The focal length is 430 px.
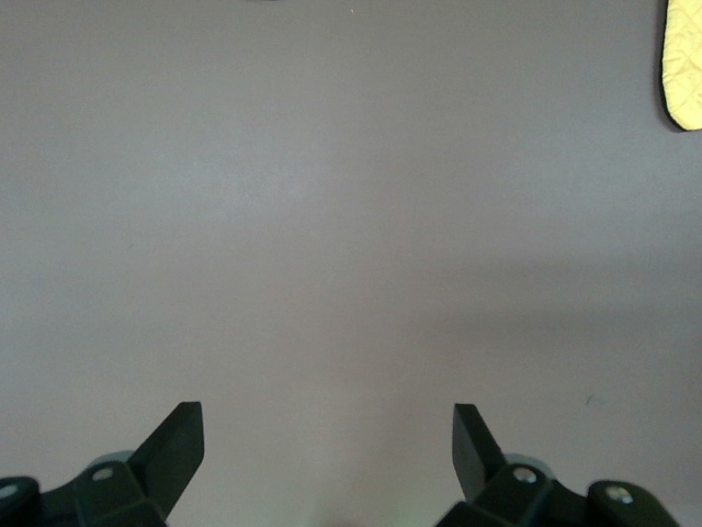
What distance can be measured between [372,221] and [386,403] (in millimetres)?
287

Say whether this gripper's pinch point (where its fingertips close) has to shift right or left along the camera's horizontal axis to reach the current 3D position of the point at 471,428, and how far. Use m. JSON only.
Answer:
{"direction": "right", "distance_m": 0.046}

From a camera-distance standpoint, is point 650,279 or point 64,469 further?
point 64,469

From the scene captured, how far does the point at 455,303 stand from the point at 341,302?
174 millimetres

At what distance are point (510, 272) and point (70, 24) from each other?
75.3 cm

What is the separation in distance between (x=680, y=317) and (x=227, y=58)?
2.542 feet

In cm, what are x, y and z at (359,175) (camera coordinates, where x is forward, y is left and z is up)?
(63.0, -0.7, 13.8)

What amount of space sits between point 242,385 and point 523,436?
45.3 cm

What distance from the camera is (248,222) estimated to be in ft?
2.129

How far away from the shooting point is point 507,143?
2.011ft

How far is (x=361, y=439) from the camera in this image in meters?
0.682

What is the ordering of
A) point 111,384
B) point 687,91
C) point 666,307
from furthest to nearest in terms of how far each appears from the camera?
point 111,384 > point 666,307 > point 687,91

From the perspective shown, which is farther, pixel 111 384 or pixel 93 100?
pixel 111 384

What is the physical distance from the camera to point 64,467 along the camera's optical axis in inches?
28.38

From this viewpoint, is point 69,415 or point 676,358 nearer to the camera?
point 676,358

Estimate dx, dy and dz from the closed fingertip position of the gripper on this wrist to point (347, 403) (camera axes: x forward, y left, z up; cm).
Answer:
(51.2, 0.1, -15.3)

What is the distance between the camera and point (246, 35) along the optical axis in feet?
2.021

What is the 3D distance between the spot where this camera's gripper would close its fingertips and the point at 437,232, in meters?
0.502

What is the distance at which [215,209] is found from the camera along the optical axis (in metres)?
0.650

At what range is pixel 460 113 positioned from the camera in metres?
0.612

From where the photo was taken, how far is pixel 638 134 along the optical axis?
601mm

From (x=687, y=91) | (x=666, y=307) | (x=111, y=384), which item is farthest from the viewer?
(x=111, y=384)

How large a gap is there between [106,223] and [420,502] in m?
0.673

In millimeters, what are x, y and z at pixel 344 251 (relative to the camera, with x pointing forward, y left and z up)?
(645, 14, 25)

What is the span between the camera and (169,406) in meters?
0.696

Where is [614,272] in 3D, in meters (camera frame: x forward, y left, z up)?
(0.627, -0.387, -0.007)

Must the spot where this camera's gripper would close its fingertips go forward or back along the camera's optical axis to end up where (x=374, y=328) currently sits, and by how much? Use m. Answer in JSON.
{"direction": "forward", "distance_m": 0.494}
